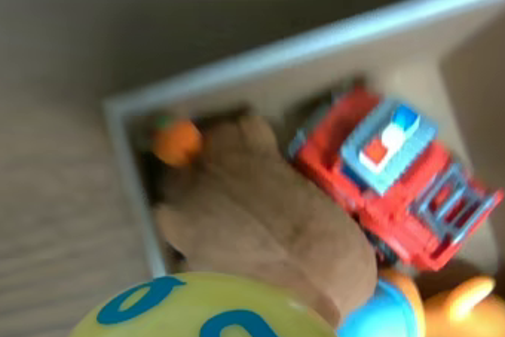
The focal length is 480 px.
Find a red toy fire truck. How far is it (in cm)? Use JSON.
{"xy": [369, 152], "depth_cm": 20.9}
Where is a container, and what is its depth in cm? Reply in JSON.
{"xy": [487, 49], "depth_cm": 23.0}
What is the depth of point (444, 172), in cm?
21.4
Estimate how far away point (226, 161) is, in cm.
20.5
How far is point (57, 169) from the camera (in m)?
0.29
